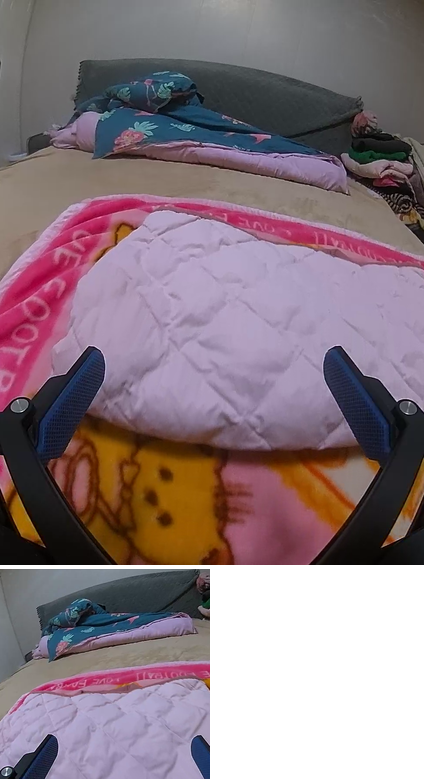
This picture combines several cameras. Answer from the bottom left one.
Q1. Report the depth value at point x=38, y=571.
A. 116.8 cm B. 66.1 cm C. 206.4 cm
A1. C

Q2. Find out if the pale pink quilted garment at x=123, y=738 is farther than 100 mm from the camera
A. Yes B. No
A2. A

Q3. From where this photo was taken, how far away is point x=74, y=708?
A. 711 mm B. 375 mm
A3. B

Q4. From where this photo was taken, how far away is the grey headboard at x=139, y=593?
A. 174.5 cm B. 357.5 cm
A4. A

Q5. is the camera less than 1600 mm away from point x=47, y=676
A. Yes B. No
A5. A

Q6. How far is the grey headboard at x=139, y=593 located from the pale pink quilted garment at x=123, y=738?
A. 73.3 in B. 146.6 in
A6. A

